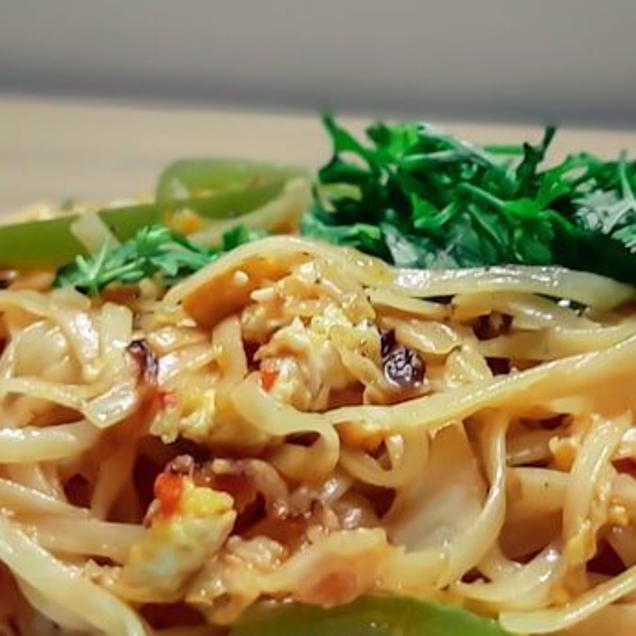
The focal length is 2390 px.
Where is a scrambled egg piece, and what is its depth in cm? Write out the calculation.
Location: (178, 545)
Edge pixels: (129, 596), (226, 493)
Apparent size = √((226 - 129)² + (596 - 493)²) = 141 px
Physical size ≈ 1.8 cm
Depth = focal length · physical size / apparent size = 2390 · 1.8 / 141 = 30.5 cm
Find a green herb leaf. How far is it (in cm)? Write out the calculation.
Location: (145, 259)
Edge pixels: (54, 281), (263, 233)
Apparent size = √((263 - 54)² + (281 - 233)²) = 214 px
Physical size ≈ 3.1 cm
Depth = focal length · physical size / apparent size = 2390 · 3.1 / 214 = 34.6 cm
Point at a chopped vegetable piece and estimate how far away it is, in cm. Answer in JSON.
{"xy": [391, 633], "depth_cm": 29.9}
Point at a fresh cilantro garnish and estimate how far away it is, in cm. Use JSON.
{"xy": [504, 219], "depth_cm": 33.6}
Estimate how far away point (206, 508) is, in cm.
29.9
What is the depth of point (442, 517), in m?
0.313
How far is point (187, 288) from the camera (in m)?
0.329
